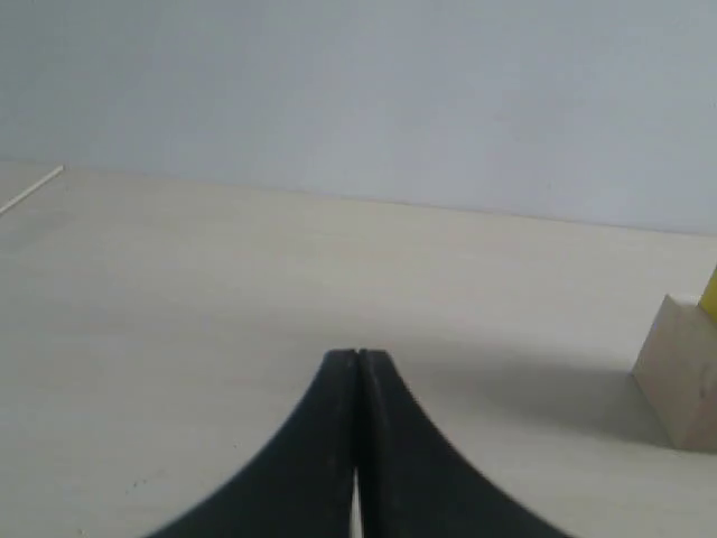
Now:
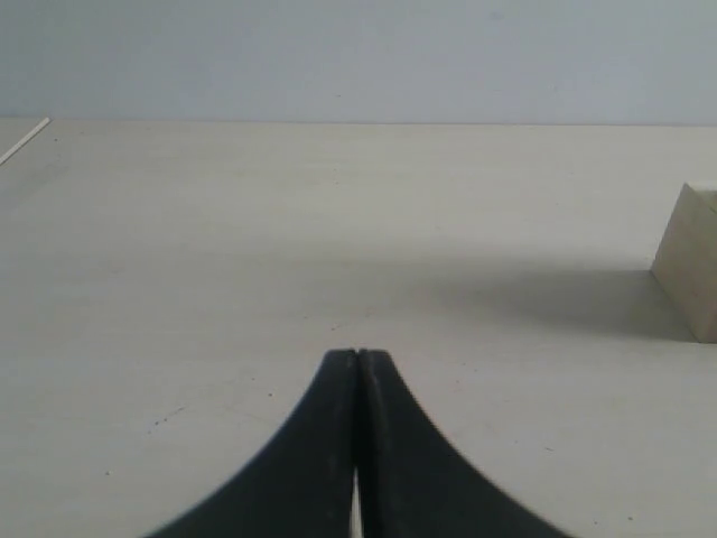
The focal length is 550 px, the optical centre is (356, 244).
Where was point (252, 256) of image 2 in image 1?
[248, 322]
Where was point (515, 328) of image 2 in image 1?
[500, 421]
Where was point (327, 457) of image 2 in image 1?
on the gripper
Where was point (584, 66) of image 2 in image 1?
[576, 169]
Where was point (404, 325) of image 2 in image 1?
hidden
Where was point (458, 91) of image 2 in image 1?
[457, 180]
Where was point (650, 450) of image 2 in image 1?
out of view
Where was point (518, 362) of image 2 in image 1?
[501, 456]
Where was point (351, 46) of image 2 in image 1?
[360, 129]
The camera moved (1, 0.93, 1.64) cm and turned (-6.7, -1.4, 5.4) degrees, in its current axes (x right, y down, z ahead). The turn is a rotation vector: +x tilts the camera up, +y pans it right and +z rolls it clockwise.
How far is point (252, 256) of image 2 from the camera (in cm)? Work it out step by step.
Match in image 1: (248, 322)
Lens distortion: small
Corrected for the turn = (248, 322) rotated by (6.7, 1.4, -5.4) degrees = (268, 266)
Shift in x = 268 - 252 = 16 px
Pixels from centre = 268 - 356 = -88 px
Depth = (focal length × move right - pixels from centre × move ahead) / shift = (550 × 1 - (-88) × 1.64) / 16 = (550 - (-144.32)) / 16 = 694.32 / 16 = 43.4 cm
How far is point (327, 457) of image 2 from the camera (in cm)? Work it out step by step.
Match in image 1: it moves with the camera, so can't triangulate
Estimated depth ≈ 7.6 cm
